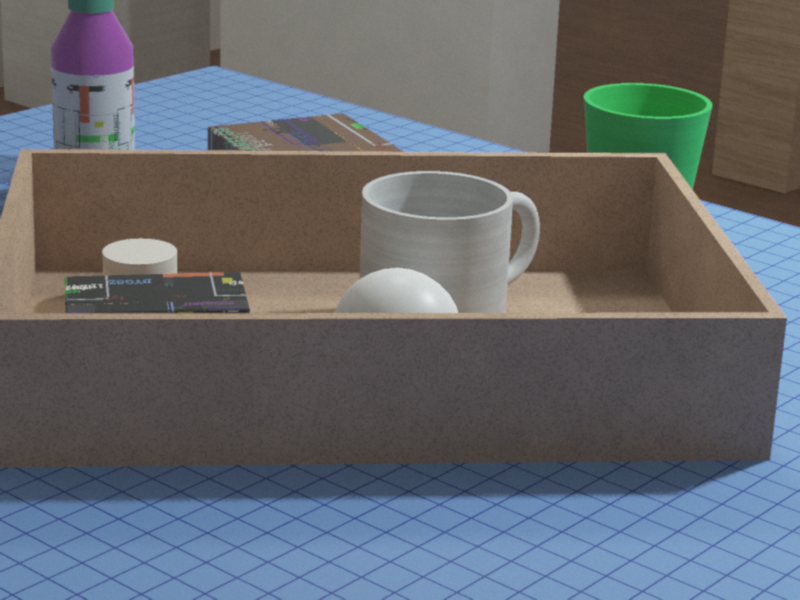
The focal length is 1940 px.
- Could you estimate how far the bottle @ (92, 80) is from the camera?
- 1271mm.
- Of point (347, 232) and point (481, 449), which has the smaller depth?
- Point (481, 449).
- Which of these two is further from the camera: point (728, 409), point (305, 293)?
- Point (305, 293).
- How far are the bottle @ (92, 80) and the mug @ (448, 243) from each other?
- 361mm.
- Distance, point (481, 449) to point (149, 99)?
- 656mm.
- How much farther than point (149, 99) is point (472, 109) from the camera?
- 1534mm.
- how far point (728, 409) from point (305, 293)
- 290mm.
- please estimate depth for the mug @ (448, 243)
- 1015mm.
